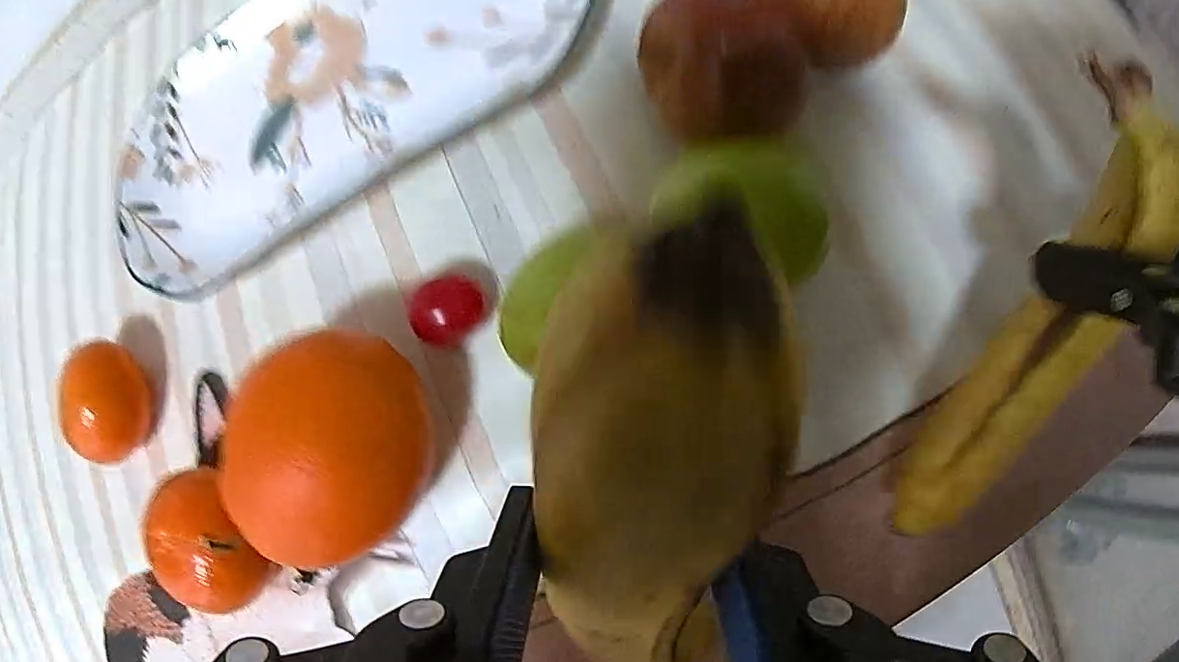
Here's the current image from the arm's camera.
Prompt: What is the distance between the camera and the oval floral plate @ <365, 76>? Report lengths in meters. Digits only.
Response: 0.270

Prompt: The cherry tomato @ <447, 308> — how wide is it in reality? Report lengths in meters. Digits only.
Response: 0.032

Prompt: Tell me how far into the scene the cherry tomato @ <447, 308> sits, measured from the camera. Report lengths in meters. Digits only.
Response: 0.224

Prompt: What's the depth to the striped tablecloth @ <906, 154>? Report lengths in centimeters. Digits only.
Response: 24.4

